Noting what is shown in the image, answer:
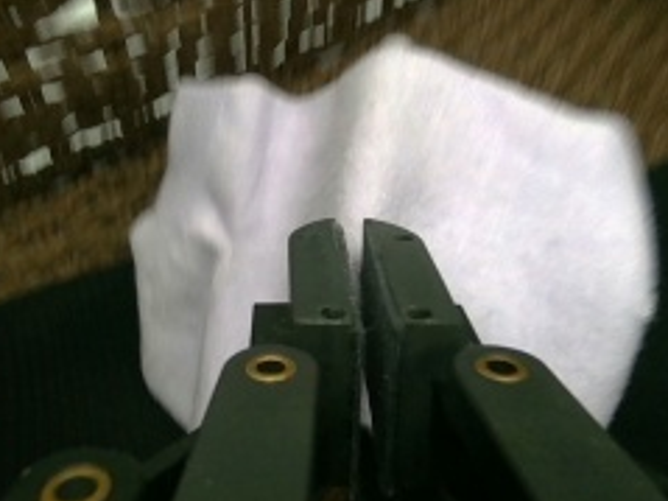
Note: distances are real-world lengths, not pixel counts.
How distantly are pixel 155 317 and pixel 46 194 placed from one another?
75 millimetres

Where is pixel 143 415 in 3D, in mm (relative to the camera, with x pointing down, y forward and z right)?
(43, 156, -50)

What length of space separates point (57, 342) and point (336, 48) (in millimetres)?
157

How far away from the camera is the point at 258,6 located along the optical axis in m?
0.210

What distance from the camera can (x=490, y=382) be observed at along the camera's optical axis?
0.073 meters

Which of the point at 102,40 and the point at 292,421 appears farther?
the point at 102,40

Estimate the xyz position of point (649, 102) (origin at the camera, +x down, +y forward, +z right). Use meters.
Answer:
(-0.058, 0.244, 0.123)

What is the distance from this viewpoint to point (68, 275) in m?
0.188

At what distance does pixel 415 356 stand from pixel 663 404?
11.6cm

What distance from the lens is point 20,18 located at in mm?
162

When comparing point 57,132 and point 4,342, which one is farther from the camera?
point 57,132

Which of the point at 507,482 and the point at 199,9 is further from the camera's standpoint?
the point at 199,9

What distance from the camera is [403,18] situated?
261 mm

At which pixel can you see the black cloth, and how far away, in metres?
(60, 376), 0.160 metres

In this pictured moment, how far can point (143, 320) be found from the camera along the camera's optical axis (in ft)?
0.545

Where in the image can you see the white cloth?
[423,202]

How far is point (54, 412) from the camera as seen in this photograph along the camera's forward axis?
155mm

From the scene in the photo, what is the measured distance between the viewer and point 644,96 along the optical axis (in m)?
0.246

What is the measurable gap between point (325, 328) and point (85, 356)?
10.7cm
